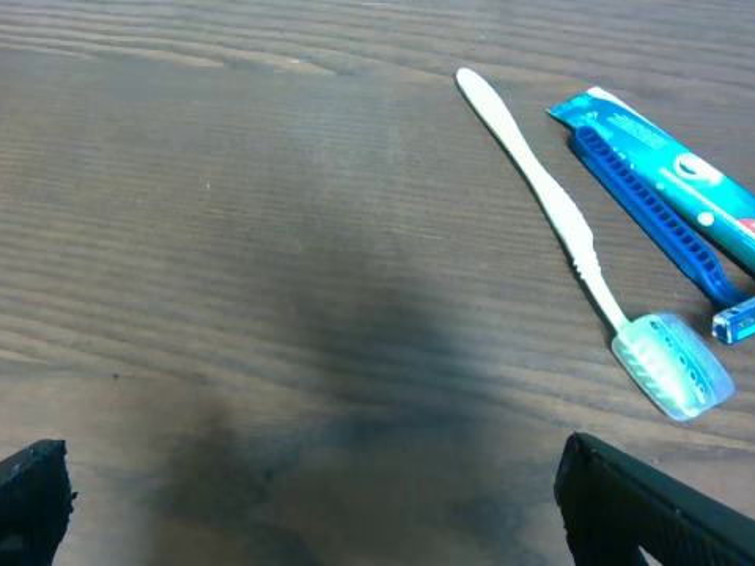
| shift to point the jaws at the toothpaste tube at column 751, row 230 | 7.0 in right, then 0.1 in up. |
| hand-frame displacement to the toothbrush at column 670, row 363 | 5.1 in right, then 1.2 in down, then 3.0 in forward. |
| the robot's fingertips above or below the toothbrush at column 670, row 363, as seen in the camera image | Below. |
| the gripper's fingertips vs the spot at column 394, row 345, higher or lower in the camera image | Lower. |
